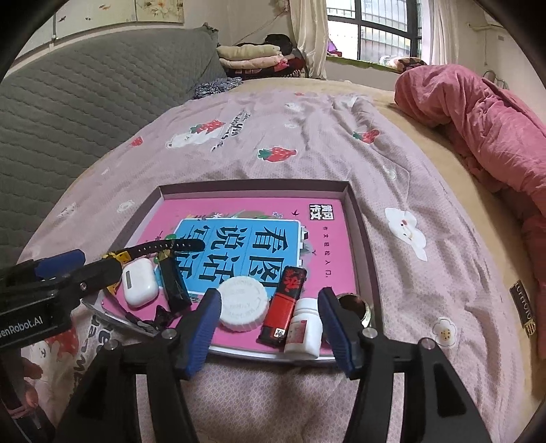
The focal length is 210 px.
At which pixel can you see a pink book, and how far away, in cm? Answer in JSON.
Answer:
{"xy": [328, 245], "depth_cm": 23.0}

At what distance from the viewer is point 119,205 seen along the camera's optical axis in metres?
0.316

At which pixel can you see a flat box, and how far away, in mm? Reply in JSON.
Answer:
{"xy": [355, 218], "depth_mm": 233}

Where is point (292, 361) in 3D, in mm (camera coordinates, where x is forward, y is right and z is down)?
(128, 15, 86)

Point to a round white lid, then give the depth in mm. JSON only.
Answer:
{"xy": [242, 303], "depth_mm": 170}

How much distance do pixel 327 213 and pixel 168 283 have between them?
20.7cm

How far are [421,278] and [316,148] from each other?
0.310 meters

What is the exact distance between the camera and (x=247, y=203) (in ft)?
0.962

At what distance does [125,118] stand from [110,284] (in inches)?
33.85

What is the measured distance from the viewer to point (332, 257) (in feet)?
0.716

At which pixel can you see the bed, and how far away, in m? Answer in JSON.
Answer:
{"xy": [307, 143], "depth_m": 0.389}

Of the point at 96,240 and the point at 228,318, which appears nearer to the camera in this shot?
the point at 228,318

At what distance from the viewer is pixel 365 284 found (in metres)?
0.179

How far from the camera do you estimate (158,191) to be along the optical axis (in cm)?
30.7

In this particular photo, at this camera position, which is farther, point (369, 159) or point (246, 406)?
point (369, 159)

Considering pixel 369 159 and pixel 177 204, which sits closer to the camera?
pixel 177 204

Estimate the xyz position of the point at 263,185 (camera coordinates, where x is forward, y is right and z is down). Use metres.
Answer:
(0.290, -0.011, -0.076)

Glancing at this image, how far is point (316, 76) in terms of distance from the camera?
5.692 feet

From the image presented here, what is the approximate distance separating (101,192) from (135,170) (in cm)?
9.8

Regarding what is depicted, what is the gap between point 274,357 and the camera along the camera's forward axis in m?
0.130

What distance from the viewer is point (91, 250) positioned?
0.808 ft

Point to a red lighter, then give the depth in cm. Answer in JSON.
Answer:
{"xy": [285, 303], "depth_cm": 17.4}

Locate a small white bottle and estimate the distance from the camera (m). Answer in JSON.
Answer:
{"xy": [304, 327], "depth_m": 0.143}
